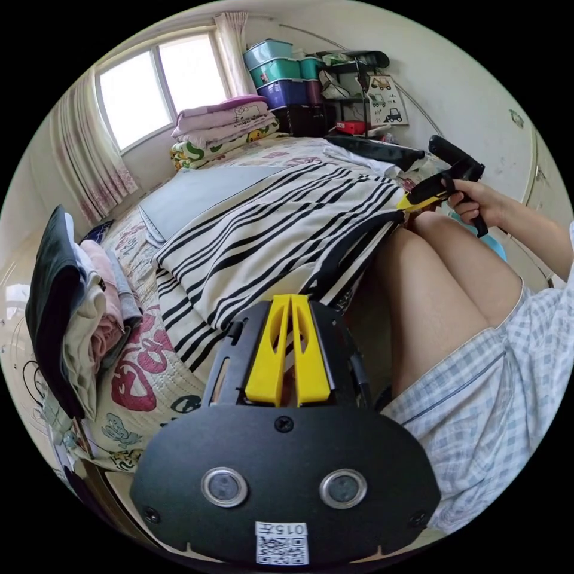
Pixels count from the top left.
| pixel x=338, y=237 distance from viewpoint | 237 mm |
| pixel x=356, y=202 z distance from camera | 297 mm |
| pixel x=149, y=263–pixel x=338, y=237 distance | 466 mm |
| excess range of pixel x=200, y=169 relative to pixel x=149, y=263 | 608 mm |
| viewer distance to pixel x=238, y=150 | 1072 mm |
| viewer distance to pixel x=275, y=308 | 105 mm |
